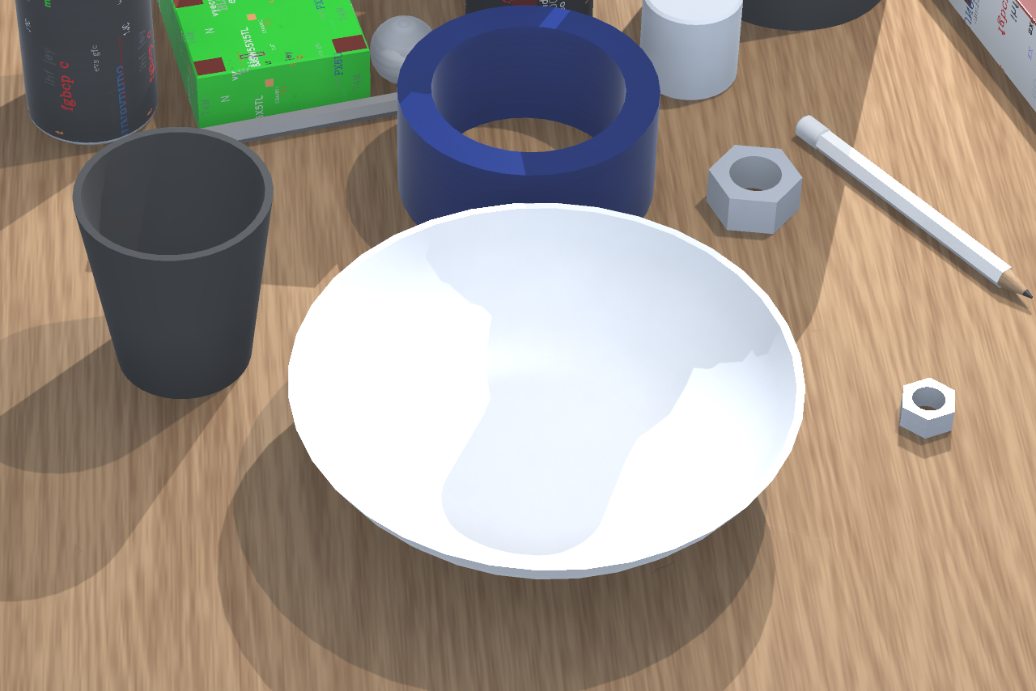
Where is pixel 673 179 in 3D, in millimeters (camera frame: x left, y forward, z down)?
(-62, 1309, -67)

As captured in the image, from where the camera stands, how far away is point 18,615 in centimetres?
114.0

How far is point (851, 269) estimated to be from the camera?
4.177 feet

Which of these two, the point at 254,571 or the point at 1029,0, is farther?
the point at 1029,0

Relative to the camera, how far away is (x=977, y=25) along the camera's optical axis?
54.03 inches

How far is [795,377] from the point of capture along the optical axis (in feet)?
3.83

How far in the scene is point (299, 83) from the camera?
51.83 inches

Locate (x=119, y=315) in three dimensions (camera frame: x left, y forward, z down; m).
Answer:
(0.145, 1.188, -0.011)

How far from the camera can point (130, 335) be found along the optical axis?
1193 millimetres

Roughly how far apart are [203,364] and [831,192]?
27.1cm

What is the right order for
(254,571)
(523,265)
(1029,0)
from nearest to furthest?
(254,571) < (523,265) < (1029,0)

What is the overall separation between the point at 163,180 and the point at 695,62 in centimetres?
24.0

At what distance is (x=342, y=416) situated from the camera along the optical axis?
1.18m

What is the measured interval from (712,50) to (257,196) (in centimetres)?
22.8

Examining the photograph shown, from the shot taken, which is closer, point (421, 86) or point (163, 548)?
point (163, 548)

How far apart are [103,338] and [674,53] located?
26.5cm

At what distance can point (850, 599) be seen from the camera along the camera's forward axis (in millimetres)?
1152
